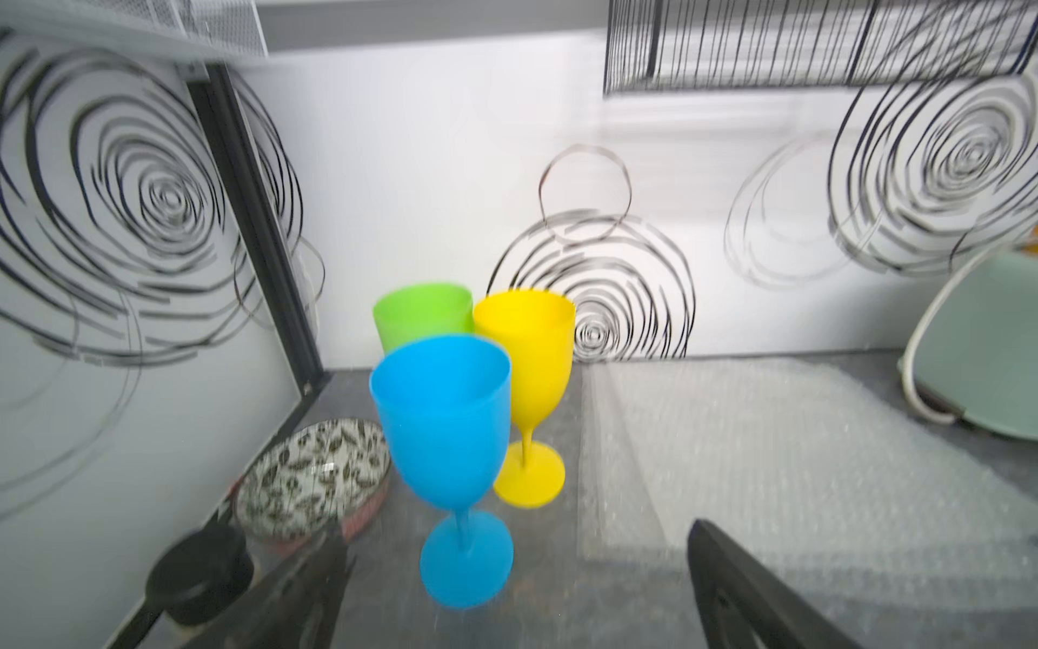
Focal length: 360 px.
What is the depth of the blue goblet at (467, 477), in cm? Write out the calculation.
Actual size ≈ 18.4 cm
Edges: (430, 338), (498, 591)
Apparent size = √((498 - 430)² + (591 - 338)²) = 262 px
Depth = focal length × actual size / apparent size = 360 × 18.4 / 262 = 25.3 cm
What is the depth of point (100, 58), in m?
0.298
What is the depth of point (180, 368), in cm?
35.9
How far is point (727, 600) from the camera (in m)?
0.078
